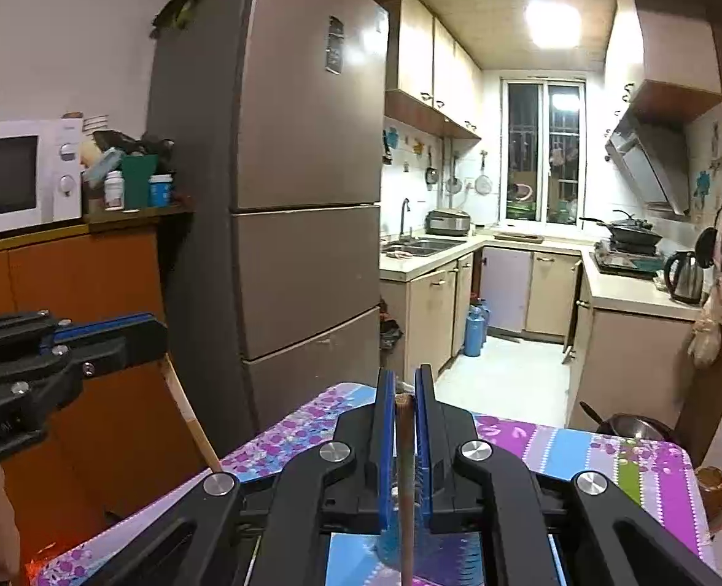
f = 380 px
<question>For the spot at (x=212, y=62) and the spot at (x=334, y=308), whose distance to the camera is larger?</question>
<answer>the spot at (x=334, y=308)</answer>
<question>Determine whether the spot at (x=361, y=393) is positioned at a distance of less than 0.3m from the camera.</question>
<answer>no</answer>
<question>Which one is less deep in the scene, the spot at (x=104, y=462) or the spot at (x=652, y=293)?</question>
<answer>the spot at (x=104, y=462)</answer>
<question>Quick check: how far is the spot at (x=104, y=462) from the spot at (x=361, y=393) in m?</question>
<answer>~0.731m</answer>
